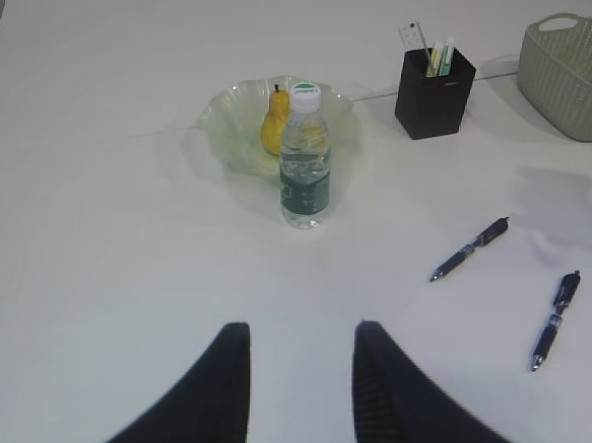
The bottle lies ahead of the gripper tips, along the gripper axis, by 424 mm.
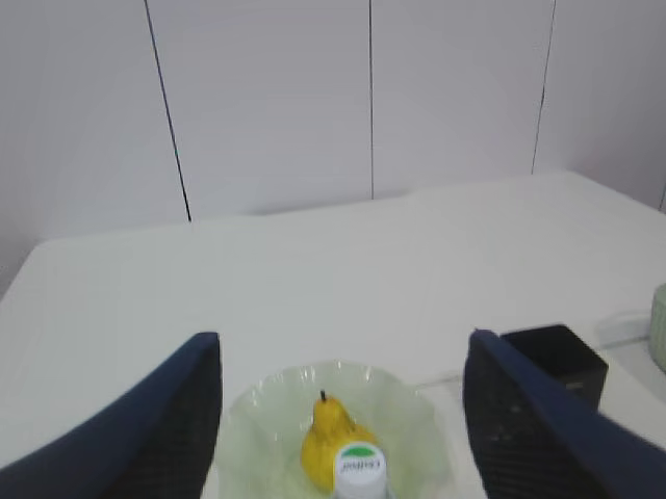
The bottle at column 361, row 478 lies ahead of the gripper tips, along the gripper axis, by 127 mm.
